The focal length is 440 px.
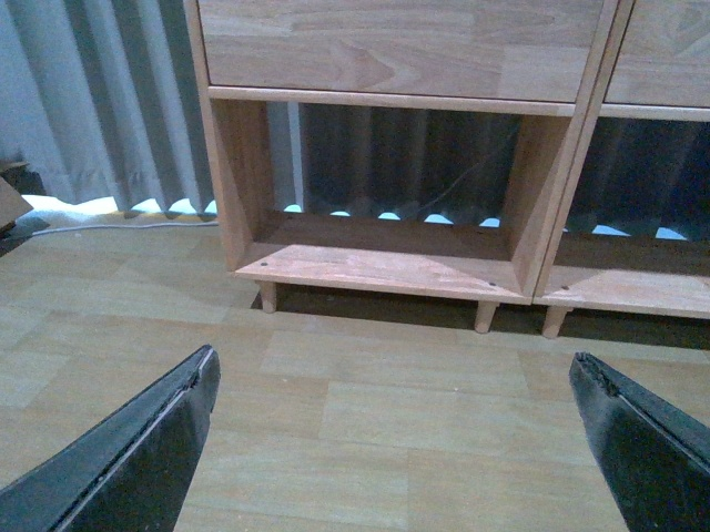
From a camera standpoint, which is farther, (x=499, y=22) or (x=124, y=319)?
(x=124, y=319)

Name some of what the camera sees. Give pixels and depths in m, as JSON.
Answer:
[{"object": "pale plank floor", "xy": [366, 399], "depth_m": 0.791}]

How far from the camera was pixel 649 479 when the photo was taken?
0.08 meters

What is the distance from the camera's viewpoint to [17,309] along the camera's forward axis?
0.98 metres

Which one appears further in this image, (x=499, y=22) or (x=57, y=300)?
(x=57, y=300)

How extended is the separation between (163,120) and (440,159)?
2.370 feet

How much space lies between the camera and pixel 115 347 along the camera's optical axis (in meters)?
0.89

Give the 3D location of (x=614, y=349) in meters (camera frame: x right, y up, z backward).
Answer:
(0.525, -0.157, -0.890)

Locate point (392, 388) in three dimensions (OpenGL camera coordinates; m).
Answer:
(0.069, -0.213, -0.812)

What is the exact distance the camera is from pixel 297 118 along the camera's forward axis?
1.06 meters

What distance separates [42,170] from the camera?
1.23m

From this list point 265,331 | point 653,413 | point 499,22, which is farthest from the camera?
point 265,331

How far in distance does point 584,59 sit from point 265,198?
665 millimetres

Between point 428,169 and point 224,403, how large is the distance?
71.8 cm

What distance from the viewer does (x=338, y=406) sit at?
778 millimetres

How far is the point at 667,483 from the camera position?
0.07 metres

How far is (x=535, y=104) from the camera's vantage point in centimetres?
64.9

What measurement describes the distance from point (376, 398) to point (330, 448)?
12.8cm
